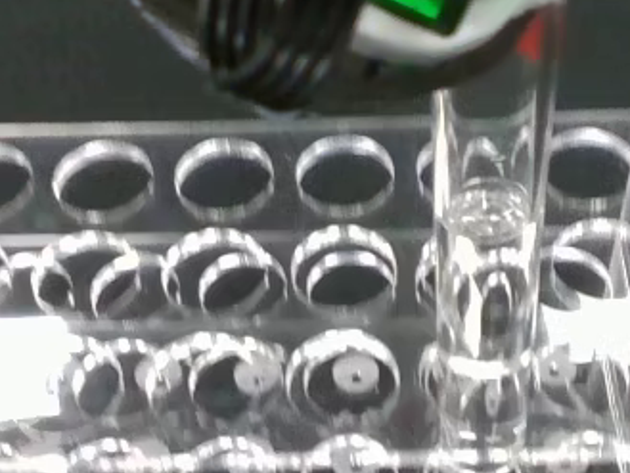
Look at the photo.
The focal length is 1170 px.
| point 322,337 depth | 9.0 in. |
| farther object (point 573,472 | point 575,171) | Point 575,171. |
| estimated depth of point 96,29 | 14.9 in. |
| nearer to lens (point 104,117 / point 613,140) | Point 613,140. |
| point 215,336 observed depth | 9.1 in. |
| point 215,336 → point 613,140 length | 3.5 in. |
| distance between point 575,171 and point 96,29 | 6.2 in. |
